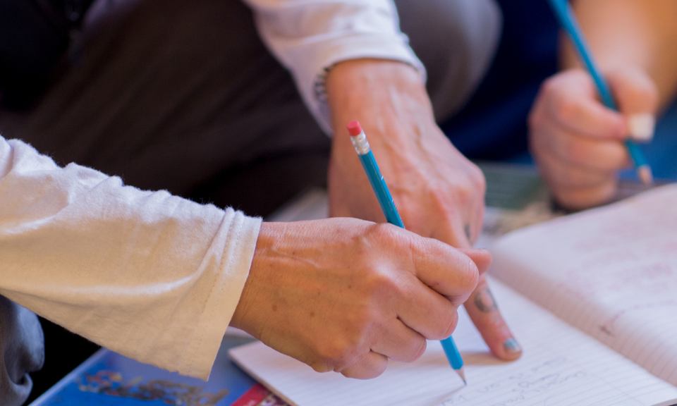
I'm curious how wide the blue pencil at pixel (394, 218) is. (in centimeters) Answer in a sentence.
The blue pencil at pixel (394, 218) is approximately 0.7 centimeters in width.
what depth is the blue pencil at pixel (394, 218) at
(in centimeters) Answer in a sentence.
The range from the camera to the blue pencil at pixel (394, 218) is 44.9 centimeters.
